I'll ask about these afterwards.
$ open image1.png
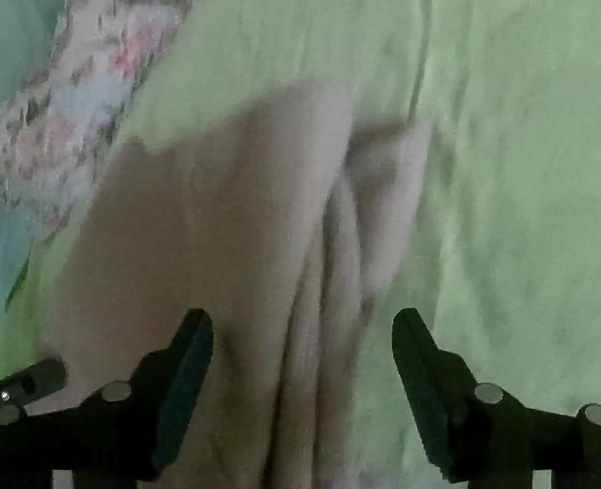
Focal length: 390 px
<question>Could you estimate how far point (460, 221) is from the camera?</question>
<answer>16.1 centimeters.</answer>
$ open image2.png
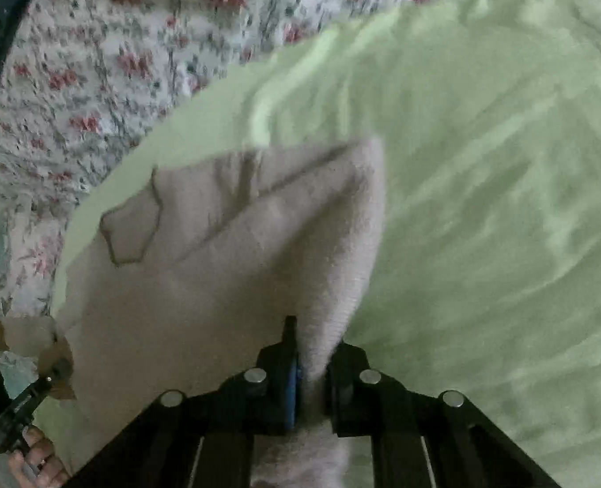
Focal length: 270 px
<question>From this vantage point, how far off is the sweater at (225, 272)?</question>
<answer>16.0 centimeters.</answer>
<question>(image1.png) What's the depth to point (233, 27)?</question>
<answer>34.4 centimeters.</answer>
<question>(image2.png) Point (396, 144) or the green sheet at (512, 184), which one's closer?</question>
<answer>The green sheet at (512, 184).</answer>
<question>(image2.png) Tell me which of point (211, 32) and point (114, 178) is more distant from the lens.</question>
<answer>Point (114, 178).</answer>
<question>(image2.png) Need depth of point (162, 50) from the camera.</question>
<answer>23.2 centimeters.</answer>
